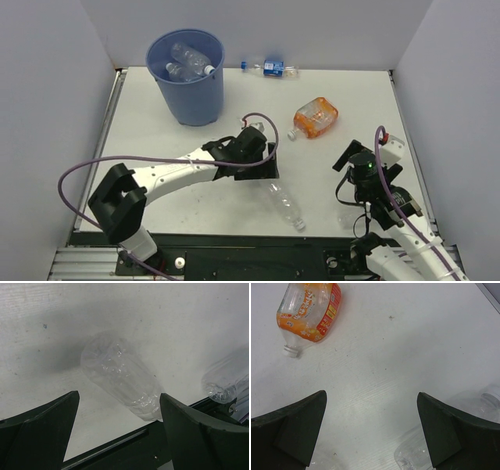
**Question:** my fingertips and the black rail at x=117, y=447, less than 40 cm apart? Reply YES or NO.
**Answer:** YES

